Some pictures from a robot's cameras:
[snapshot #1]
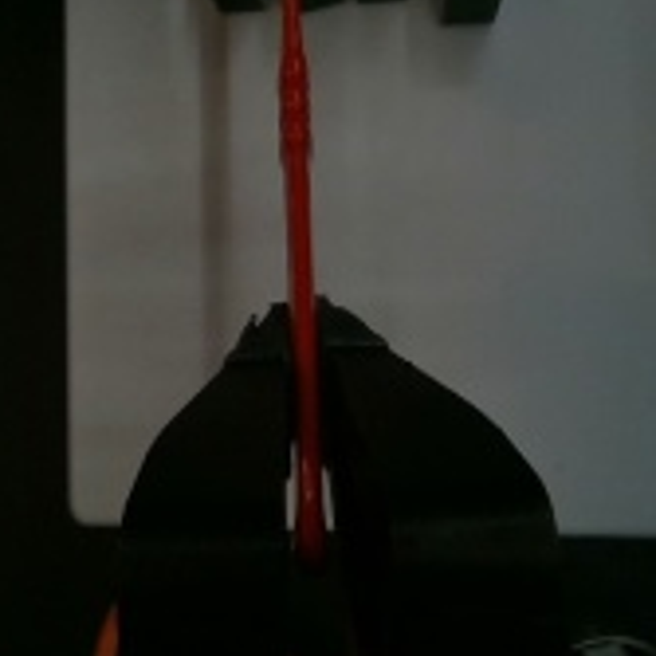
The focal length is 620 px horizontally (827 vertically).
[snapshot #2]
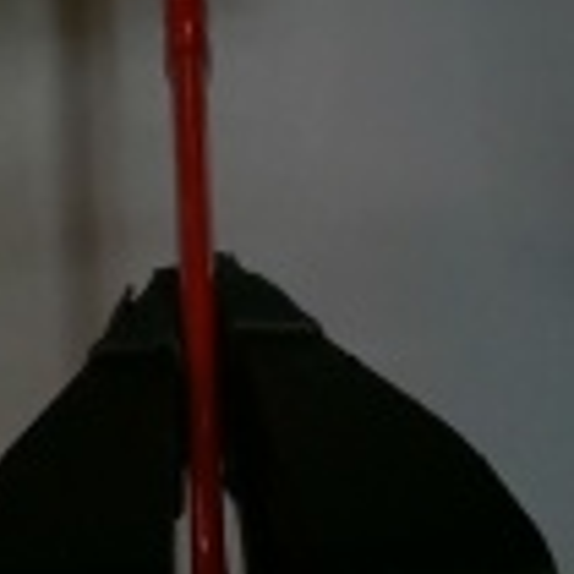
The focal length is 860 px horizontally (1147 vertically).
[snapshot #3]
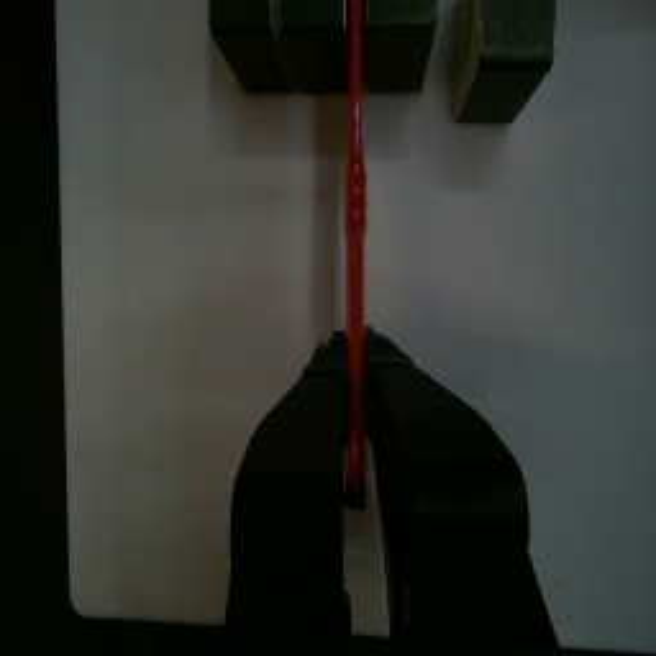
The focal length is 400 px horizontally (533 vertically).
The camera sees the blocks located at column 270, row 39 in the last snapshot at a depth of 12.7 cm.
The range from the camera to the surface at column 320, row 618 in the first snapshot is 26.6 cm.
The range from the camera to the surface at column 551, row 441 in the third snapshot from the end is 24.7 cm.
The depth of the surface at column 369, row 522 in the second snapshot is 8.2 cm.
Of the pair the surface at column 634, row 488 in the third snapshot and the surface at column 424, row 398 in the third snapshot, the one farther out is the surface at column 634, row 488 in the third snapshot.
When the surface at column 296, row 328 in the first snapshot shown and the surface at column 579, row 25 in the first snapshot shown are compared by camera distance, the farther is the surface at column 579, row 25 in the first snapshot shown.
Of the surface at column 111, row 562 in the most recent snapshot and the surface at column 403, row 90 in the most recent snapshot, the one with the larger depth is the surface at column 111, row 562 in the most recent snapshot.
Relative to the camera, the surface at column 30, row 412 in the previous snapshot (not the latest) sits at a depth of 22.2 cm.
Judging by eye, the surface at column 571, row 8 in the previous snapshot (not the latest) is 23.0 cm from the camera.
